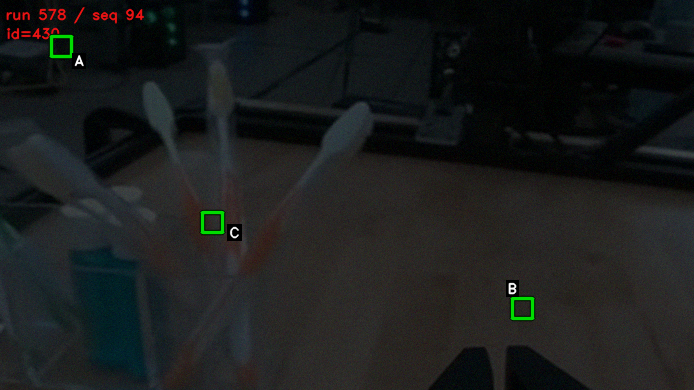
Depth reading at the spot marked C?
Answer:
roughly 13.9 inches
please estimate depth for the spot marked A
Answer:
roughly 181.4 inches
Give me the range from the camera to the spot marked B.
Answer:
roughly 17.3 inches
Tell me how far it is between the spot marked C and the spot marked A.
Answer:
roughly 185.9 inches
